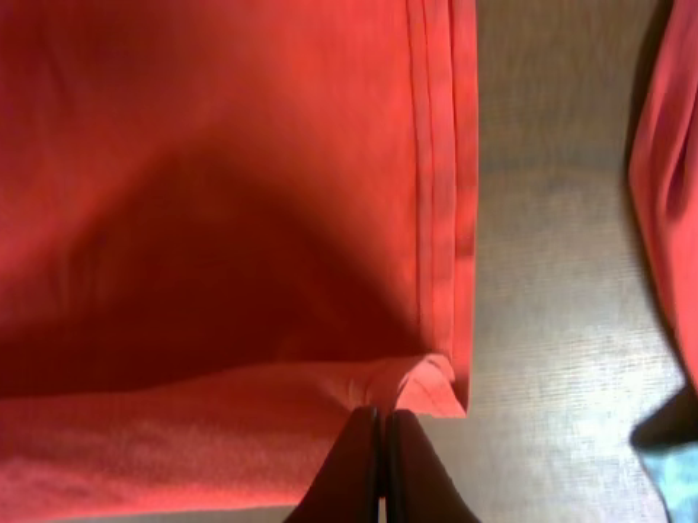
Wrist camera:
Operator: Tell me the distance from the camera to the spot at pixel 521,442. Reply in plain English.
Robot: About 8.2 in from the camera.
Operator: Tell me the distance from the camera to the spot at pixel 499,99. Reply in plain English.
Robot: About 7.0 in from the camera.
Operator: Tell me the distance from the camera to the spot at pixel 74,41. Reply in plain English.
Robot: About 7.3 in from the camera.
